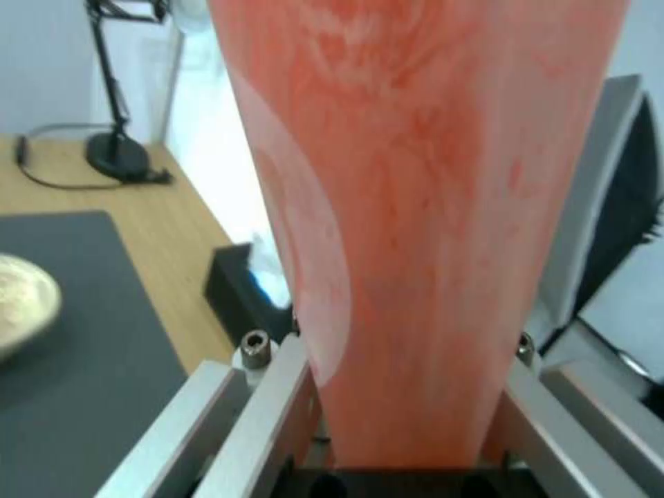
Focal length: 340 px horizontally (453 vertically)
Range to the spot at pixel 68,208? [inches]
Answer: 25.6 in
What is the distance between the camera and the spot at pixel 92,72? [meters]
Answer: 1.191 m
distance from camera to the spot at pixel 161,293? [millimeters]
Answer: 643 mm
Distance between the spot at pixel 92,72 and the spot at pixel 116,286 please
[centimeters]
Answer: 91.6 cm
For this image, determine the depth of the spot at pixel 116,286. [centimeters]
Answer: 60.5 cm
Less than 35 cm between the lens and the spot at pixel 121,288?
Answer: nope
